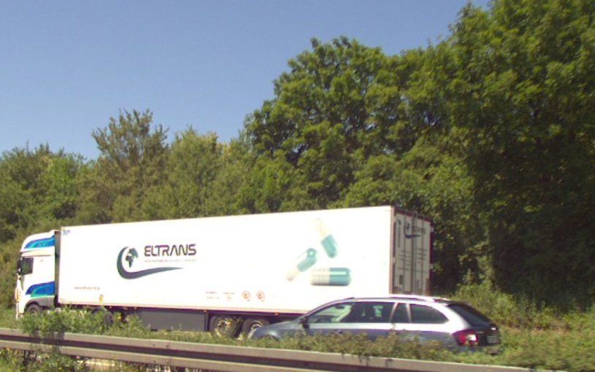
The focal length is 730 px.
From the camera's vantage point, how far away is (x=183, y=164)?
4296cm

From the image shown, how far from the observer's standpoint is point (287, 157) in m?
39.9

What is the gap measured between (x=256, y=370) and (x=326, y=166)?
33465 millimetres

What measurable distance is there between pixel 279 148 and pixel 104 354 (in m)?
31.5

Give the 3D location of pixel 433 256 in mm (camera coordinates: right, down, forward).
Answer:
(3335, 1762, 19348)

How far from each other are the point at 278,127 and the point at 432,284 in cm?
2170

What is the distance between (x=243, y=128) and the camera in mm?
40373

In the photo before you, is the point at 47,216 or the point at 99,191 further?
the point at 47,216

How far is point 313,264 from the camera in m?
21.1

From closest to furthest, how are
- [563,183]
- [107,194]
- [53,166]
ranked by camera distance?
[563,183], [107,194], [53,166]

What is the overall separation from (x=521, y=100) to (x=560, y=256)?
6316 mm

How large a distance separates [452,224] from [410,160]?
1607 centimetres

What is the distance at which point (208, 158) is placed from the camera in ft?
140

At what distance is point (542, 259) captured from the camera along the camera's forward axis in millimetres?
28892

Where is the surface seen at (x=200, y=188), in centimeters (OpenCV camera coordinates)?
(-574, 11, 4298)

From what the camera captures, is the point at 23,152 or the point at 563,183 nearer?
the point at 563,183

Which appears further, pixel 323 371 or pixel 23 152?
pixel 23 152

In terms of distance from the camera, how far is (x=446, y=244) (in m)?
19.2

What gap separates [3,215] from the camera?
5251 cm

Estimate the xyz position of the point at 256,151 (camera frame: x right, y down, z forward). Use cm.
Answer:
(-229, -177, 3977)

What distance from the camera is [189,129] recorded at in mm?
59883

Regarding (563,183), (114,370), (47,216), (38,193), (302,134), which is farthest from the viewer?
(38,193)

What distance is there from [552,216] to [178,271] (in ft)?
45.8
